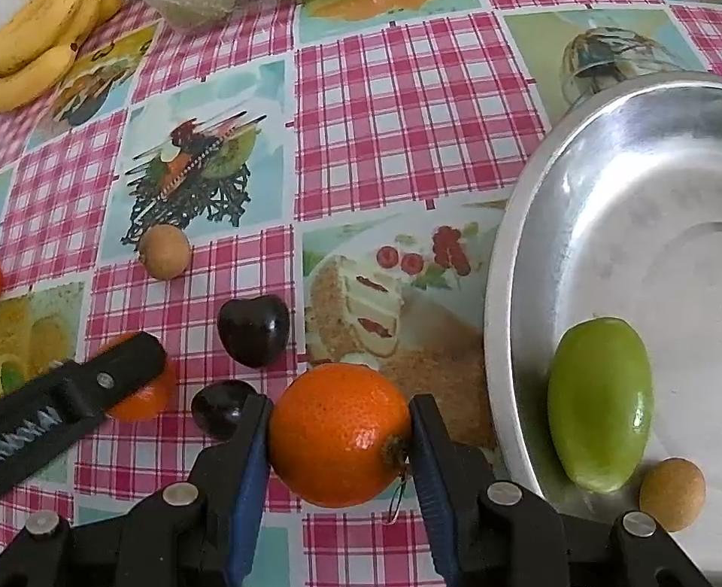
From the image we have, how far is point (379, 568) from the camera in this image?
143mm

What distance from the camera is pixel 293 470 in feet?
0.323

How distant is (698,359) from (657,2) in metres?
0.223

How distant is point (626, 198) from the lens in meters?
0.167

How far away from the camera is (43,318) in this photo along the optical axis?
0.222 m

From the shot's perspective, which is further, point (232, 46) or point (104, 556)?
point (232, 46)

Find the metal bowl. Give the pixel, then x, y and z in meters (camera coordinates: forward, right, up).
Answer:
(676, 164), at (0.165, 0.142, 0.057)

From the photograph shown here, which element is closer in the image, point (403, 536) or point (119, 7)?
point (403, 536)

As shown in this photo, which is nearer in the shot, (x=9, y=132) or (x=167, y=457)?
(x=167, y=457)

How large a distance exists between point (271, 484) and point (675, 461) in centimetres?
14.7

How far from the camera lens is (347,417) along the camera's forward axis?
98mm

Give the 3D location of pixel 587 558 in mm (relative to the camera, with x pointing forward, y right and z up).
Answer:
(64, 41, -46)

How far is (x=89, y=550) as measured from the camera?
0.061 m

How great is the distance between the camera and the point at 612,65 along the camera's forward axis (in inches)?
7.67

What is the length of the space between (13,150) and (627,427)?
44.7cm

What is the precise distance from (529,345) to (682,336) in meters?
0.071

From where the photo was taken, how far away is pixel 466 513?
0.237 feet

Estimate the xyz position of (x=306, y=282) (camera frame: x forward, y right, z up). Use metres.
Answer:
(0.191, -0.023, 0.005)
